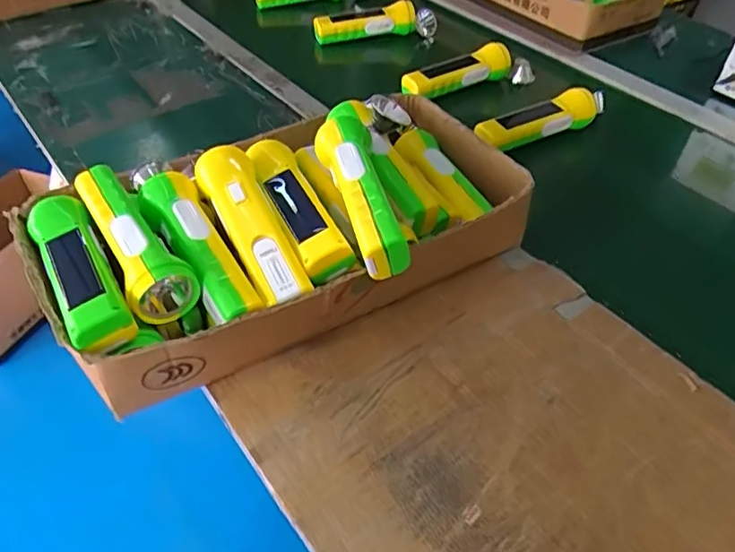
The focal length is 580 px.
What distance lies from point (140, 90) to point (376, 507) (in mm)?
688

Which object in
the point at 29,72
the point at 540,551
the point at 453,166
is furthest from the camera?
the point at 29,72

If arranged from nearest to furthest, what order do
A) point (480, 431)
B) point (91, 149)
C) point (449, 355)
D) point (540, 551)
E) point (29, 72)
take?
point (540, 551) → point (480, 431) → point (449, 355) → point (91, 149) → point (29, 72)

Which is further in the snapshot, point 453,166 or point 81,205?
point 453,166

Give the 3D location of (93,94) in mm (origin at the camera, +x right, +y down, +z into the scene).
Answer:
(-394, -261, 837)

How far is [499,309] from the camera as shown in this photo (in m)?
0.538

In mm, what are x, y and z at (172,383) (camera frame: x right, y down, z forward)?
(-149, 83, 446)

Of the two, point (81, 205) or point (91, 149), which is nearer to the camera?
point (81, 205)

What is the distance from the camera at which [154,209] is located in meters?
0.490

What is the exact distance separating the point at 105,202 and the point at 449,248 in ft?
0.974

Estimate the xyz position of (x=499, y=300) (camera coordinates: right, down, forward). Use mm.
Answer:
(124, 23, 546)

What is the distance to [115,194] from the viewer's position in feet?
1.585

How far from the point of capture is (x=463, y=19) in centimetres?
111.4

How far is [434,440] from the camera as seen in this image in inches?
17.51

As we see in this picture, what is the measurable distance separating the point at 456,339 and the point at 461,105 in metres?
0.487

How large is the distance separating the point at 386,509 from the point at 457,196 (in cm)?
32.6

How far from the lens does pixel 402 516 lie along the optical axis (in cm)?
40.3

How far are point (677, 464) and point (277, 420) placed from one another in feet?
0.993

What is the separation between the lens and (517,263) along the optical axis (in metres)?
0.586

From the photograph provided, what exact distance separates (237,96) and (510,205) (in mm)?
467

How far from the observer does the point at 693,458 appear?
437mm

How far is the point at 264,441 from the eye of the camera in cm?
44.2

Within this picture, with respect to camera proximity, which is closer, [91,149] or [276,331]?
[276,331]
